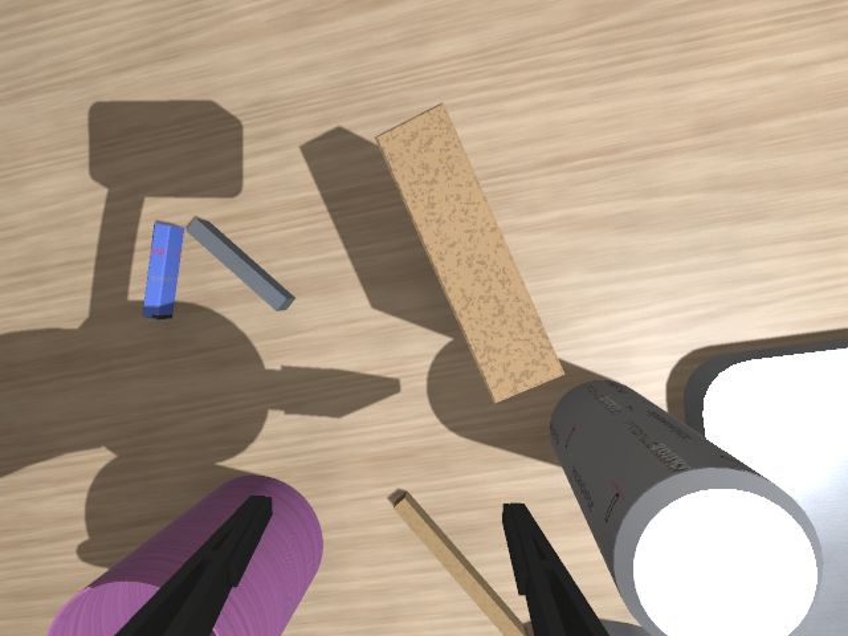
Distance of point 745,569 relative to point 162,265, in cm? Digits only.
28.3
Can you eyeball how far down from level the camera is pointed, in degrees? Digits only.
83
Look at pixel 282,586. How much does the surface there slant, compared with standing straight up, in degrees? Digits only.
0
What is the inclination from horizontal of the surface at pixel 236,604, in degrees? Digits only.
90
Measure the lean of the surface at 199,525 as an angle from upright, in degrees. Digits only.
0
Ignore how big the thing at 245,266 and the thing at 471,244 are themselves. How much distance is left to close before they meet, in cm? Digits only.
8.6
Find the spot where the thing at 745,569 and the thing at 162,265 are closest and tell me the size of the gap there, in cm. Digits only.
22.0
